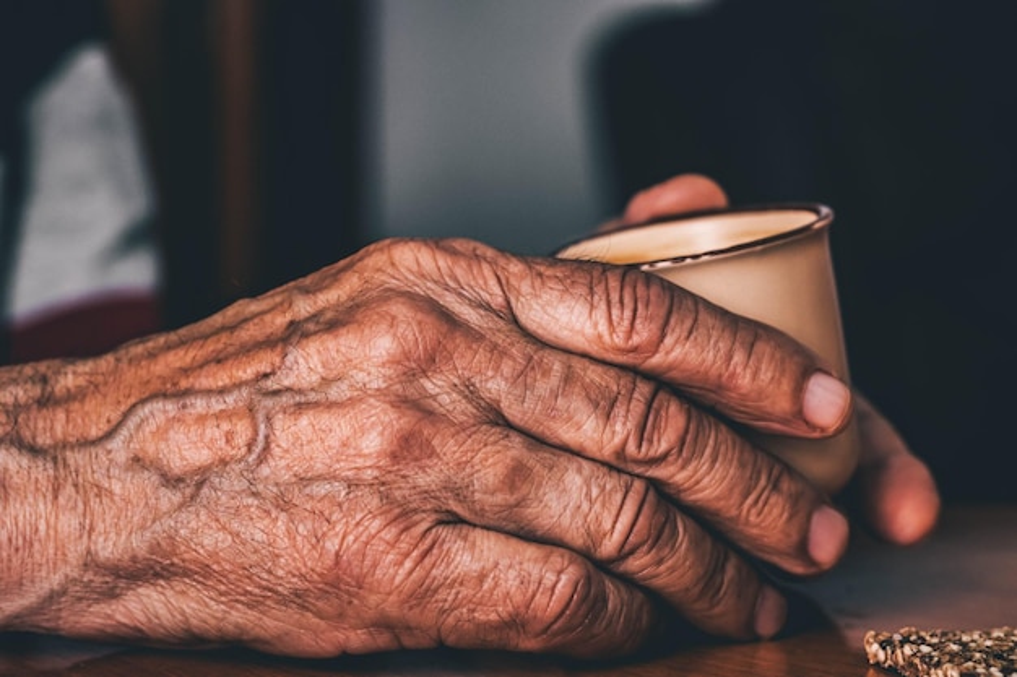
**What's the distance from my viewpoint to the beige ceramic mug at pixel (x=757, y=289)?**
The beige ceramic mug at pixel (x=757, y=289) sits about 41.5 centimetres away.

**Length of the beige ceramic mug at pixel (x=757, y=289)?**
It measures roughly 7.7 centimetres.

